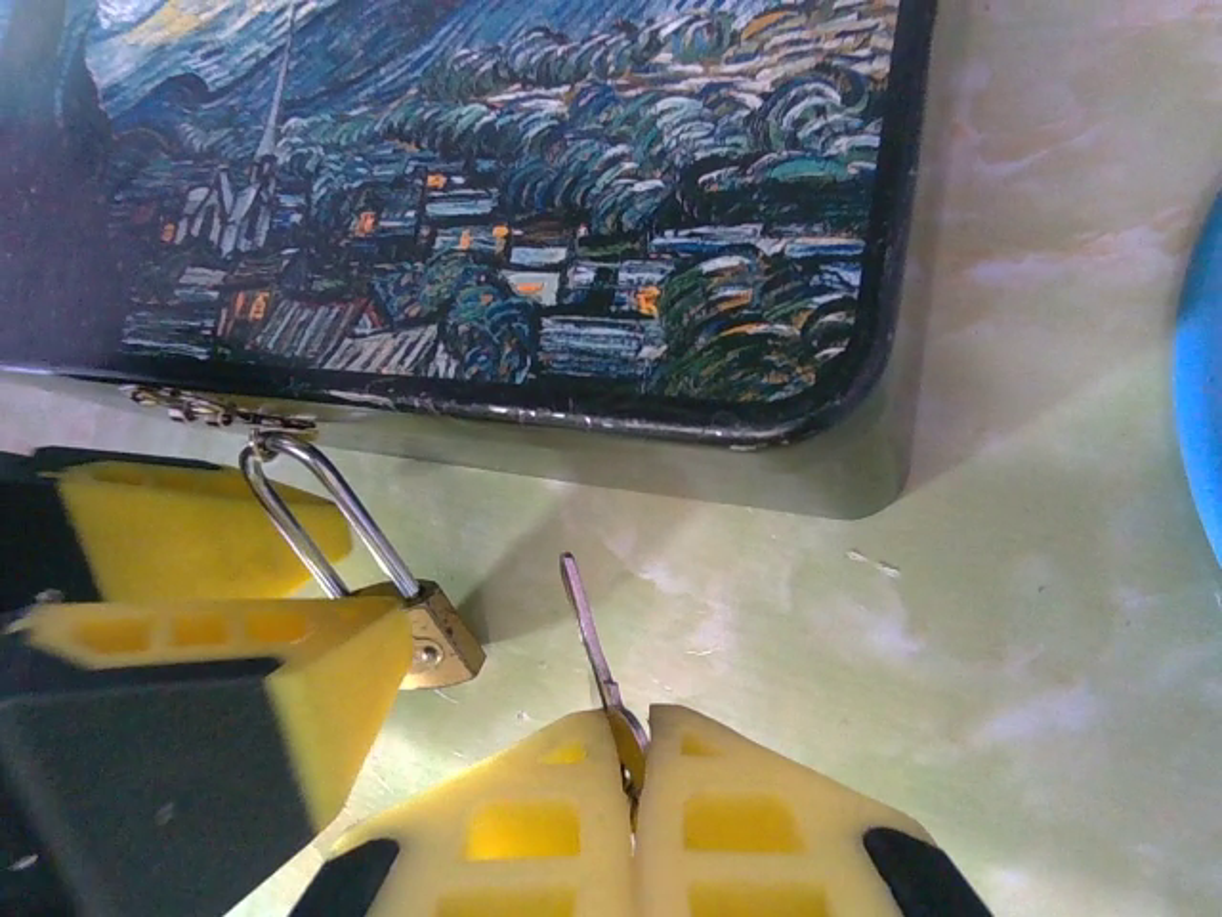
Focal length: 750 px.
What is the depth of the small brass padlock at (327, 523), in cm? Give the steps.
Actual size ~ 7.4 cm
Opposite edges: (253, 434), (459, 682)
Size in the image = sqrt((459 - 253)**2 + (682 - 434)**2) = 322 px
Depth = focal length * actual size / size in the image = 750 * 7.4 / 322 = 17.2 cm
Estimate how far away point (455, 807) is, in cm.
6.9
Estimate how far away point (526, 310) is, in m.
0.096
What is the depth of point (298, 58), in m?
0.126
